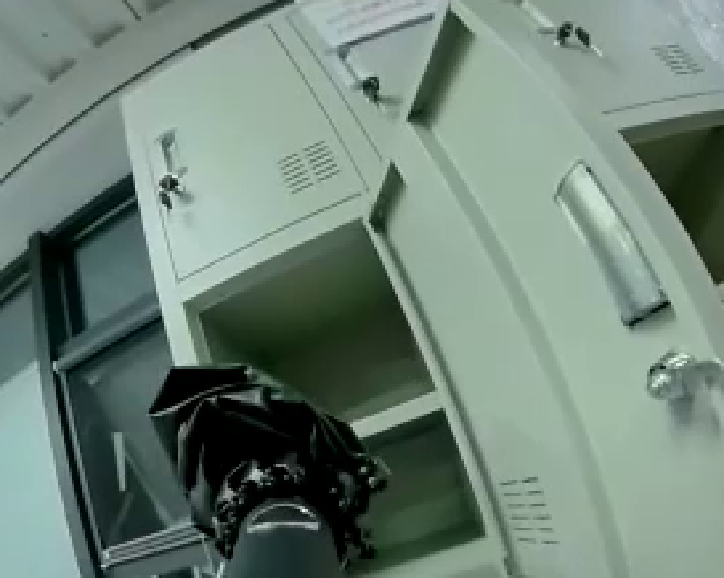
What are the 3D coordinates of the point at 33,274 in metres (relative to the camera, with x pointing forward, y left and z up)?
(1.425, 1.382, 0.160)

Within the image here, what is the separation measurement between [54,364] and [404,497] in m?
1.37

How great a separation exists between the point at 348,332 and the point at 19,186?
62.34 inches

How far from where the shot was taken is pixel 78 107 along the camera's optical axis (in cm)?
133.2

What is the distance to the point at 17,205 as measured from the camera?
1.41 meters

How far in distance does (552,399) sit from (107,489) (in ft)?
4.87

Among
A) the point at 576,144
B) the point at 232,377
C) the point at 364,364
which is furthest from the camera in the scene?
the point at 364,364

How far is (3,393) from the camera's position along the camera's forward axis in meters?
1.33

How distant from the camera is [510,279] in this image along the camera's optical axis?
0.950 ft

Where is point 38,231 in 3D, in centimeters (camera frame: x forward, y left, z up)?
(152.6, 142.0, 36.0)

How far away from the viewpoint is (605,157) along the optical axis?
20.5cm

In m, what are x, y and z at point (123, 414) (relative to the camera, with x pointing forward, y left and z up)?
(1.236, 0.864, -0.416)

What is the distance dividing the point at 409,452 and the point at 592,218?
2.044 ft

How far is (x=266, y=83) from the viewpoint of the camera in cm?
58.6

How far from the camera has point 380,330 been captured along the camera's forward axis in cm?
81.9

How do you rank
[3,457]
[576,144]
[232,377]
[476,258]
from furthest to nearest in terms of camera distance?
1. [3,457]
2. [476,258]
3. [576,144]
4. [232,377]

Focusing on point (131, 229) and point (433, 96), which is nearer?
point (433, 96)

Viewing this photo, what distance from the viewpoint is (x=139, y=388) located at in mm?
1257

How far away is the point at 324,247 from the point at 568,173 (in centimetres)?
30.0

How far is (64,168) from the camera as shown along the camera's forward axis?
4.651 ft

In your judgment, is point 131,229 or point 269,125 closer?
point 269,125

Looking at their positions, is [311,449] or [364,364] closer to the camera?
[311,449]

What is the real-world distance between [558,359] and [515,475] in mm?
116
